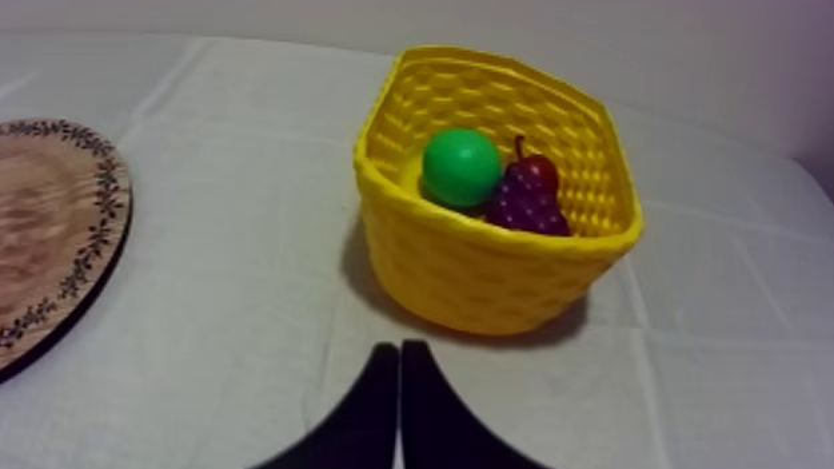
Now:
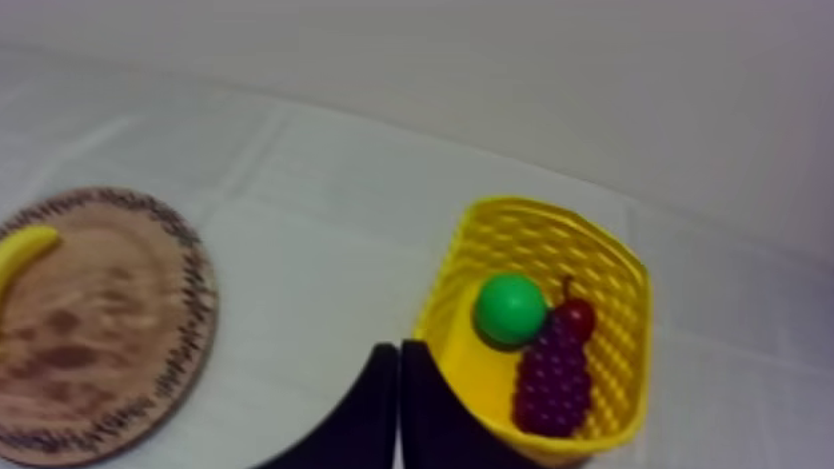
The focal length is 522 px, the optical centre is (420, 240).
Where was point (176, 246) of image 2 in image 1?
[89, 157]
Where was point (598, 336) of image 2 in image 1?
[564, 191]
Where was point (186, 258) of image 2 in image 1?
[99, 165]
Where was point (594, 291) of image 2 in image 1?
[550, 148]
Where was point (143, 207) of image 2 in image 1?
[54, 130]
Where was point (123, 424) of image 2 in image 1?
[21, 334]
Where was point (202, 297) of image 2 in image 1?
[114, 195]
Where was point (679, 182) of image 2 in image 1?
[615, 74]
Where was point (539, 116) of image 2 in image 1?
[462, 19]
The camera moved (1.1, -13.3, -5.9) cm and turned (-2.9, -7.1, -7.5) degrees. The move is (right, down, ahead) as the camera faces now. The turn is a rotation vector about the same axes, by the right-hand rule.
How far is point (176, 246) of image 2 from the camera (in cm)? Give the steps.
In image 1: (89, 157)
Lens distortion: too large to triangulate
Estimated depth ~ 47.0 cm
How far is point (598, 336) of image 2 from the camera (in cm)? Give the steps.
In image 1: (564, 191)
Lens distortion: too large to triangulate
Estimated depth ~ 46.4 cm
